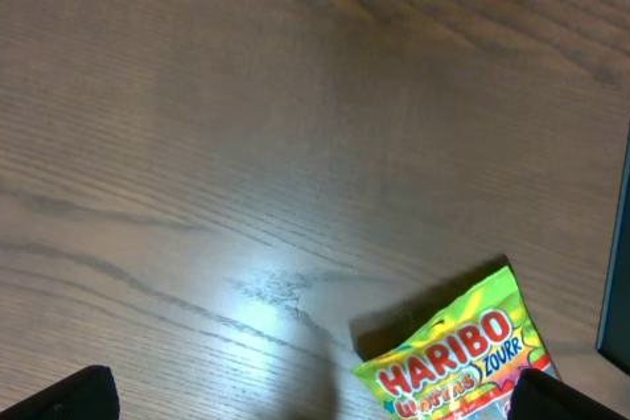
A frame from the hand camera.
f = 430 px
finger-to-Haribo bag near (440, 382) gap: 10 inches
